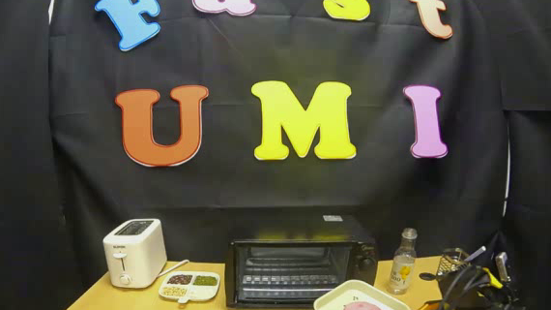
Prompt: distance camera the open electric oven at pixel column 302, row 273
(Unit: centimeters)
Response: Close to 71cm.

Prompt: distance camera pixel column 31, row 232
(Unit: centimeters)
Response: Close to 67cm.

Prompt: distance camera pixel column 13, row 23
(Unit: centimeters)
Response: Close to 63cm.

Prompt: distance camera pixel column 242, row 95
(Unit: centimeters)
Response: Close to 99cm.

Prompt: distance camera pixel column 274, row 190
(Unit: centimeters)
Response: Close to 97cm.

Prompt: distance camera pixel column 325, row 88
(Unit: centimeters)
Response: Close to 102cm.

